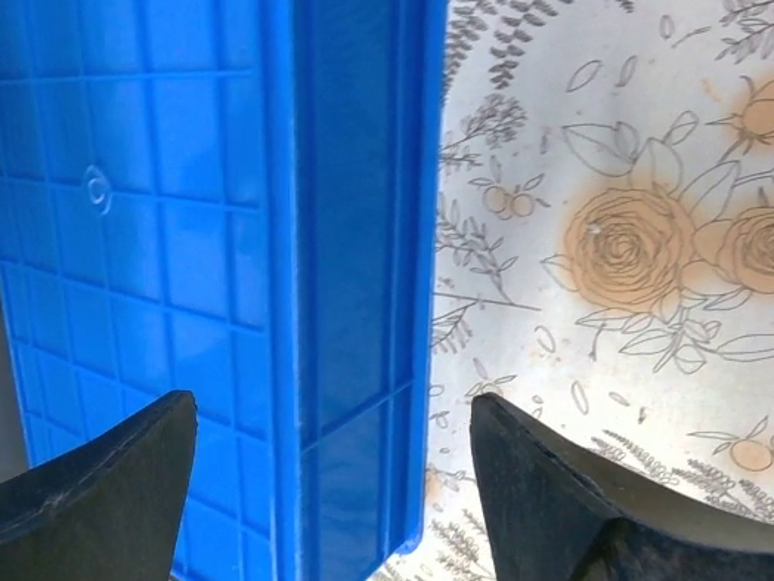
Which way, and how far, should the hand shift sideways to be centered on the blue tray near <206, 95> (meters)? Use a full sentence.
In the left-right direction, the blue tray near <206, 95> is displaced from the claw by 0.039 m left.
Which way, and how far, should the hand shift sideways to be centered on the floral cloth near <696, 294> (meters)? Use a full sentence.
In the left-right direction, the floral cloth near <696, 294> is displaced from the claw by 0.116 m right.
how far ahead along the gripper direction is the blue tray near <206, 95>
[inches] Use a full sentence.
To be level with the blue tray near <206, 95>, the gripper must still advance 3.8 in.
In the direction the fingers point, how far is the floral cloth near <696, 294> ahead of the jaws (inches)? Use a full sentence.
Looking down the gripper's axis, the fingertips are behind the floral cloth near <696, 294> by 2.2 in.
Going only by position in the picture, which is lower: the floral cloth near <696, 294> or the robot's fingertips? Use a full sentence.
The robot's fingertips are lower in the picture.
